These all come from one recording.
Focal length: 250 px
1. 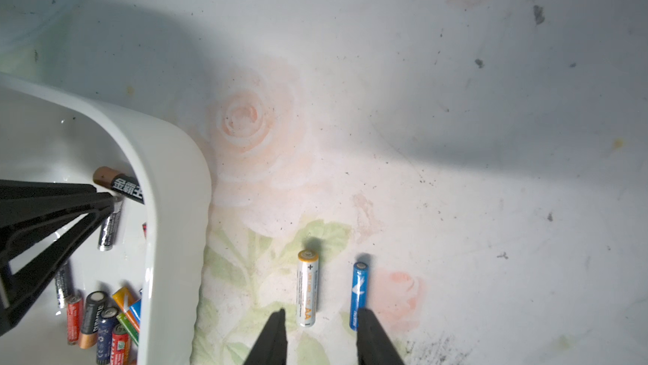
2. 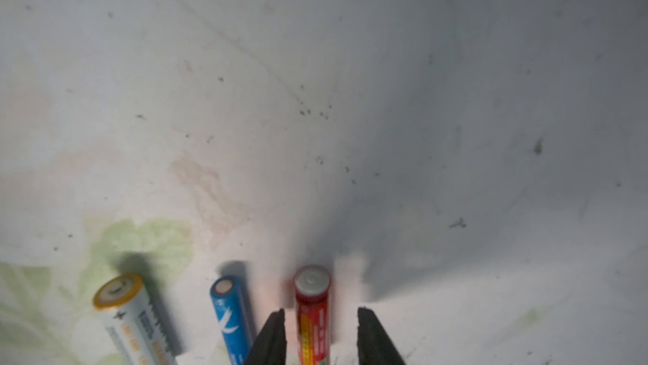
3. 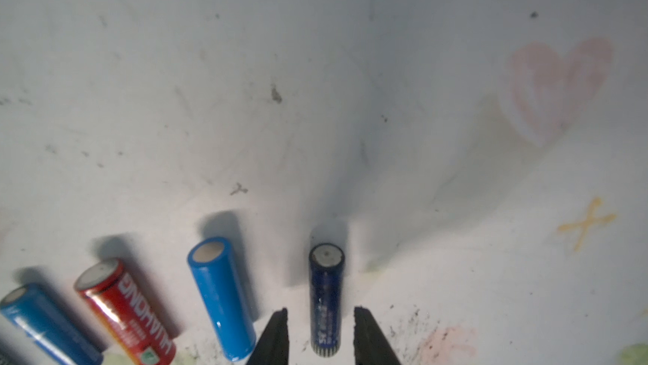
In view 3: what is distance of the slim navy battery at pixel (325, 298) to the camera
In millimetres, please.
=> The camera is 94 mm from the slim navy battery at pixel (325, 298).
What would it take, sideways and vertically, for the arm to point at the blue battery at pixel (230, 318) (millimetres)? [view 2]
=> Go 31 mm to the left and 4 mm up.
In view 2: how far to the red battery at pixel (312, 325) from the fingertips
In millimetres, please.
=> Approximately 6 mm.
